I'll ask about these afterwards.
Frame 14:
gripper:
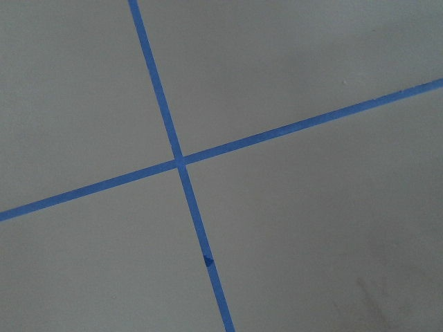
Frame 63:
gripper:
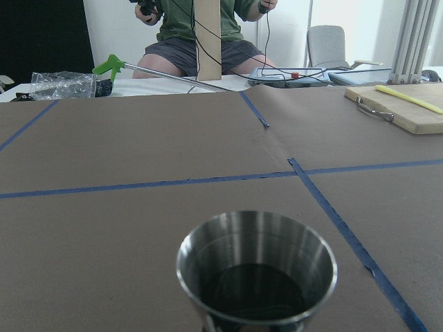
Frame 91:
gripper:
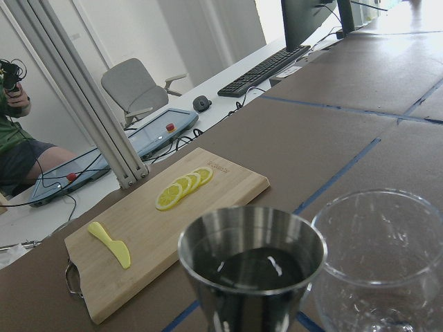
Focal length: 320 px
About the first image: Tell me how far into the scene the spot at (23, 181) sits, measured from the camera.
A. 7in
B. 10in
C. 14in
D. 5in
C. 14in
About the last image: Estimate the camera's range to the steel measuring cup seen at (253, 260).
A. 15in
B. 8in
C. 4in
B. 8in
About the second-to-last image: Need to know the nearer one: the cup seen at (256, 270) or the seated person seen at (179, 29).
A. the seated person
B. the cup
B. the cup
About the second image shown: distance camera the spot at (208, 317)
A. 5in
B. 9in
A. 5in
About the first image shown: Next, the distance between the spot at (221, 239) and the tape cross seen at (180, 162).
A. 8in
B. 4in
B. 4in
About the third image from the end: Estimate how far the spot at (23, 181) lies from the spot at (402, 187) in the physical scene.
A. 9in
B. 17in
B. 17in
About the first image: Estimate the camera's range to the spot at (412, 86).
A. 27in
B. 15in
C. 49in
B. 15in
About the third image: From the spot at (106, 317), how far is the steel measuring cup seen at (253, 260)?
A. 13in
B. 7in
A. 13in
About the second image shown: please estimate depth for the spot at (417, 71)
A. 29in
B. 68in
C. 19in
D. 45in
A. 29in
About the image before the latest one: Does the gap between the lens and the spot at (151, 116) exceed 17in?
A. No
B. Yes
B. Yes
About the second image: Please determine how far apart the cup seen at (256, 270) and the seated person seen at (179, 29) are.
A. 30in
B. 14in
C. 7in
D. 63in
D. 63in
